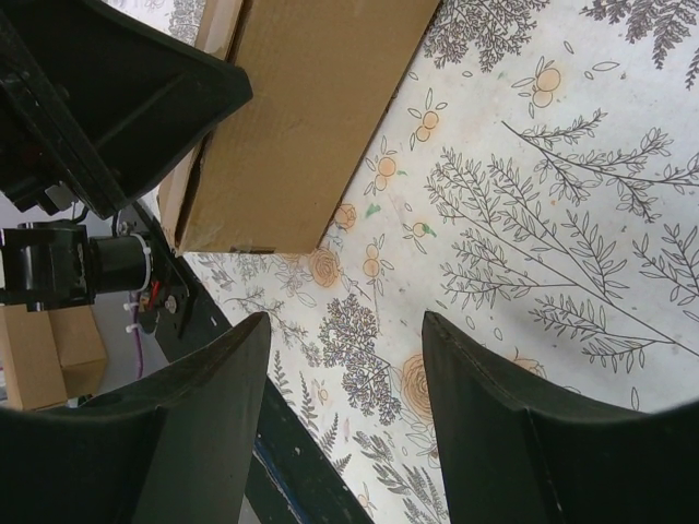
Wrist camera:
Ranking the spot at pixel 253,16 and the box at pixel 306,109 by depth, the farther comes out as the box at pixel 306,109.
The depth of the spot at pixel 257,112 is 197 millimetres.
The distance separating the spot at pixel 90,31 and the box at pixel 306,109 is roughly 100 millimetres.
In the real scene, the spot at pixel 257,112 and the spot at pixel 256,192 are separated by 45 millimetres, point to point.
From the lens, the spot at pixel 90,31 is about 131 millimetres away.
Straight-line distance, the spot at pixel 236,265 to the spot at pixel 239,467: 275 millimetres.
